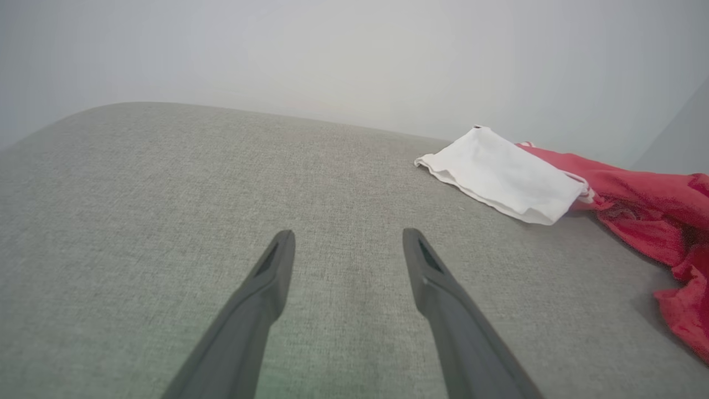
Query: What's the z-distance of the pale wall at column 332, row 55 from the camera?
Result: 474 mm
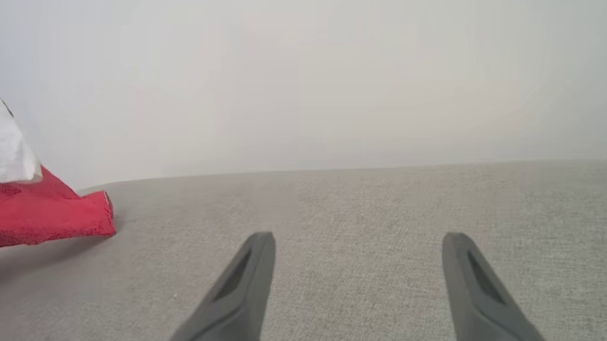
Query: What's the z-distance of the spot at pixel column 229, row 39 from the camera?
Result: 603 mm
